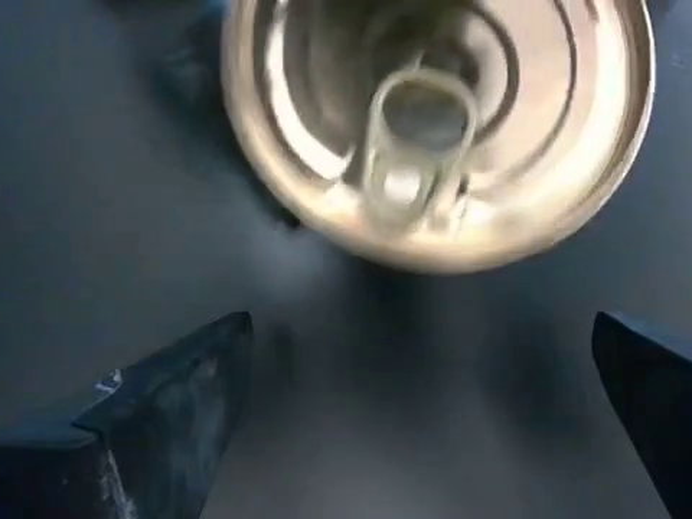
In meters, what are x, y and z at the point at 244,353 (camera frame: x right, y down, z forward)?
(-0.022, 0.020, 0.103)

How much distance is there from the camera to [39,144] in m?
0.142

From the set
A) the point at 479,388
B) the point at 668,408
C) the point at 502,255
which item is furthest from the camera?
the point at 479,388

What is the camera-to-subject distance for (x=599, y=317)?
0.101 meters

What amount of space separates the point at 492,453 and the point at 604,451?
0.105ft

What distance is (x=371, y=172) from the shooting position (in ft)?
0.329

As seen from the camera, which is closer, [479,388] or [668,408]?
[668,408]

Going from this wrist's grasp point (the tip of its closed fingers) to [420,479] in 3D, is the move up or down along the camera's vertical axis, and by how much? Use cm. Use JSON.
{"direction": "down", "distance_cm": 4.2}

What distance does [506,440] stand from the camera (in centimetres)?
12.7

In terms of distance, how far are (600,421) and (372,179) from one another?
9.5 centimetres

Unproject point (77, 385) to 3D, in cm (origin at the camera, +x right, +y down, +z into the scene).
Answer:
(-7.3, 3.5, 13.5)

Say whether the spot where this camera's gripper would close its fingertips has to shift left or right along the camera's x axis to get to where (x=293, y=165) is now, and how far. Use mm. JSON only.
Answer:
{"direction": "left", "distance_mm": 32}

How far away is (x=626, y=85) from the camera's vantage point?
0.097 meters

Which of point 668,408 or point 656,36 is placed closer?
point 668,408

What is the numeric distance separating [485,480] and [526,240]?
7.1 cm

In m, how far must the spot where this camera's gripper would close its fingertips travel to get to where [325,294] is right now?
0.038

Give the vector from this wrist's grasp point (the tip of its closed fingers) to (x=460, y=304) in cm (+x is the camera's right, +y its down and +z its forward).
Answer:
(1.2, -0.6, 2.3)

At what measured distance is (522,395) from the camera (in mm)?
128

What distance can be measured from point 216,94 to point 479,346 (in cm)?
10.5

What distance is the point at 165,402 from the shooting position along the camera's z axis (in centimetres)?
7.4

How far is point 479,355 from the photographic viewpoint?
12.9cm

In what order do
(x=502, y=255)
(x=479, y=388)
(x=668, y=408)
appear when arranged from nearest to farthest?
(x=668, y=408)
(x=502, y=255)
(x=479, y=388)

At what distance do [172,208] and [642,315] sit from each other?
0.138 meters

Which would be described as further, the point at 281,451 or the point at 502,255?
the point at 281,451

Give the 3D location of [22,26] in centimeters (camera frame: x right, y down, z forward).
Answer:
(-9.4, -6.8, 14.6)

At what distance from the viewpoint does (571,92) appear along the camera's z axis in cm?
9.9

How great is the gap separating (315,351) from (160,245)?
2.07 inches
